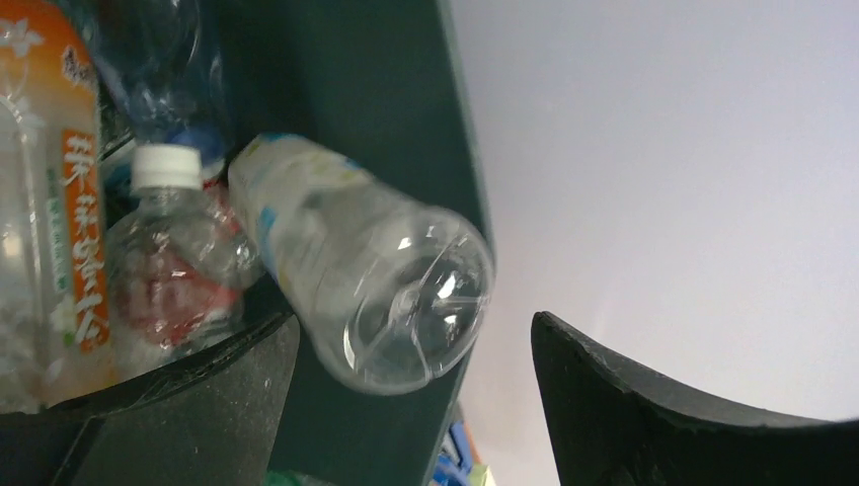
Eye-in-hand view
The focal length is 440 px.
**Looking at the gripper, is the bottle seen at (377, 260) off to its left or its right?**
left

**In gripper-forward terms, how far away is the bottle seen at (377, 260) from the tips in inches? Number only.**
0.8

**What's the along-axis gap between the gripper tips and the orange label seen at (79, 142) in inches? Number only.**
1.9

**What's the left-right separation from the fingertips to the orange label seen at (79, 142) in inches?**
left by 4.7

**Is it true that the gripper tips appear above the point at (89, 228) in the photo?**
no

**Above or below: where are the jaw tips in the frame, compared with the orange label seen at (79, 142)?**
below

